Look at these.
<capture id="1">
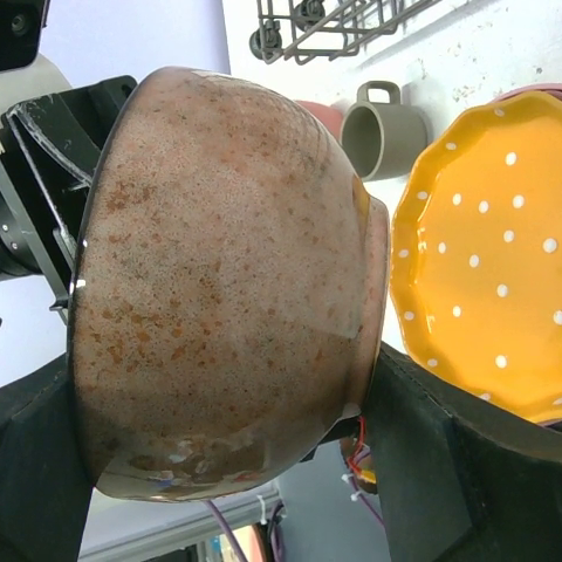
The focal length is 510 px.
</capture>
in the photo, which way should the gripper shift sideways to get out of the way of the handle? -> Left
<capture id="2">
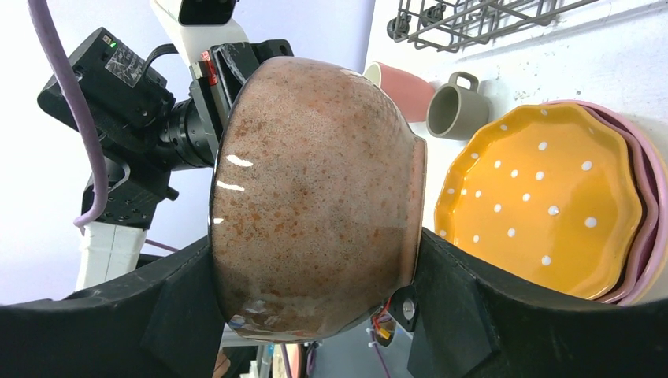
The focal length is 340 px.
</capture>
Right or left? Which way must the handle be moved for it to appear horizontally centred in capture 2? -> Left
